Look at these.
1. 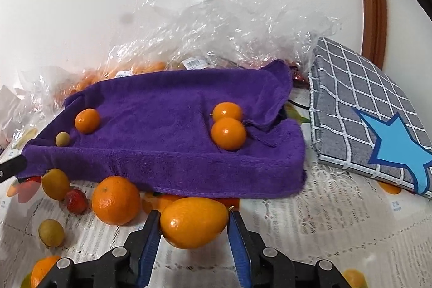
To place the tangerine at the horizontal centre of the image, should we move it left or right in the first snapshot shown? right
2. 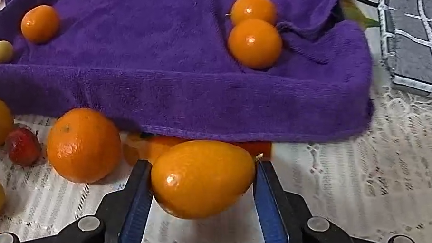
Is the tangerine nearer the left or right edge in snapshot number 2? left
